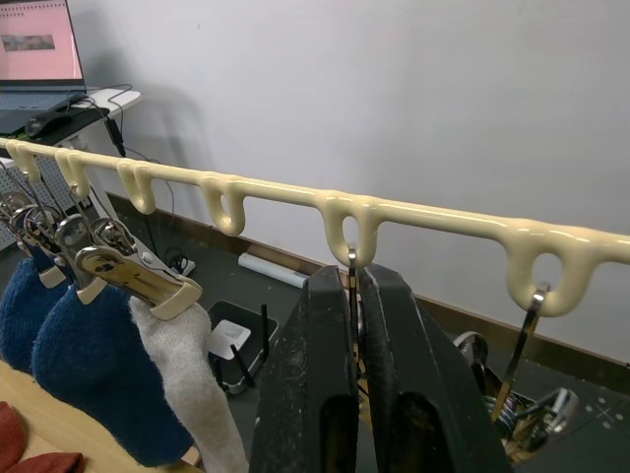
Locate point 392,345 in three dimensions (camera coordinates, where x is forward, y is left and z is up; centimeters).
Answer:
(6.6, -1.3, -1.9)

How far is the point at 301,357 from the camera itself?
6.5cm

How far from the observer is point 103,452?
328 mm

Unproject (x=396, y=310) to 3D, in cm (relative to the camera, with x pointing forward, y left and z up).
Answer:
(7.4, -1.5, -1.4)

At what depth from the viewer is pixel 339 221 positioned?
106mm

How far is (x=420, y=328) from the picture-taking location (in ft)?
0.231

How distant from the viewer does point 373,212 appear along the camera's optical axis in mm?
97

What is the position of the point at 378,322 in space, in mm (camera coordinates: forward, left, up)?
(74, -12, -17)

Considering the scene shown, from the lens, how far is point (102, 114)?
0.995 m

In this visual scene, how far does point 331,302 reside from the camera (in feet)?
0.253

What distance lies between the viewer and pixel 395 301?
0.252 feet

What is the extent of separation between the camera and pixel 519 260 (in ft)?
0.276
